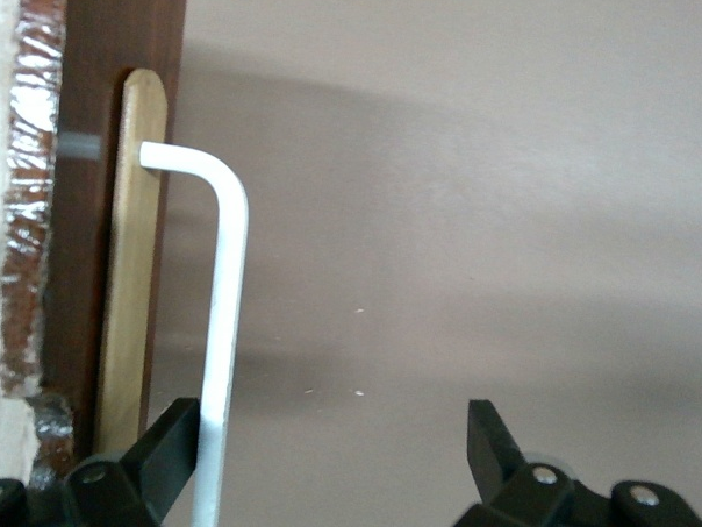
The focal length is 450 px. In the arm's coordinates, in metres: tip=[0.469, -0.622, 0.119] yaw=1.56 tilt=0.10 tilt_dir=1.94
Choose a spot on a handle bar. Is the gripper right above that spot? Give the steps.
Handle bar: at (224, 319)
Going straight down, the gripper lands at: (329, 340)
Offset right in the image ≈ -0.032 m
Offset up in the image ≈ 0.046 m
Image right, in the arm's axes = (cos(yaw), sin(yaw)) = (cos(1.56), sin(1.56)) = (0.011, 1.000)
Image up, in the arm's axes = (-sin(yaw), cos(yaw)) = (-1.000, 0.011)
Move = offset right × image right + offset up × image up = -0.032 × (0.011, 1.000) + 0.046 × (-1.000, 0.011) = (-0.046, -0.031) m
Target = tip + move = (0.469, -0.622) + (-0.046, -0.031) = (0.423, -0.653) m
Length of the move = √((-0.046)² + (-0.031)²) = 0.055 m
Lined up (within 0.02 m)? 0.055 ≥ 0.02, so no
